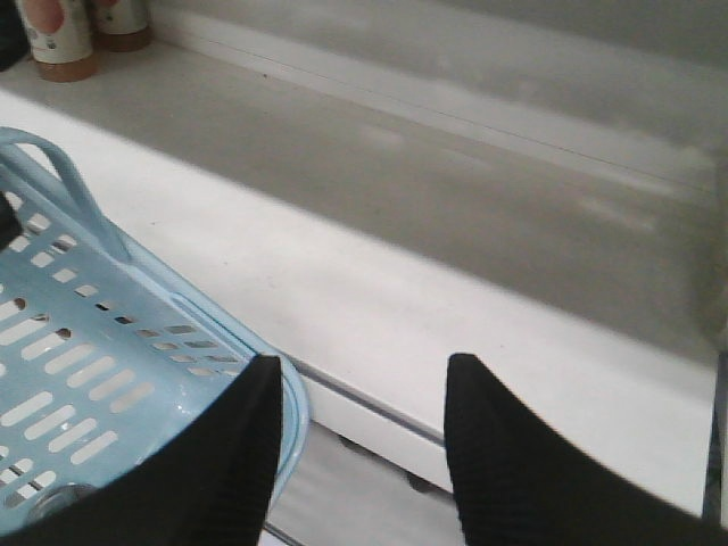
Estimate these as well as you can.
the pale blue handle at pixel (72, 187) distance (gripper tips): 19.2 cm
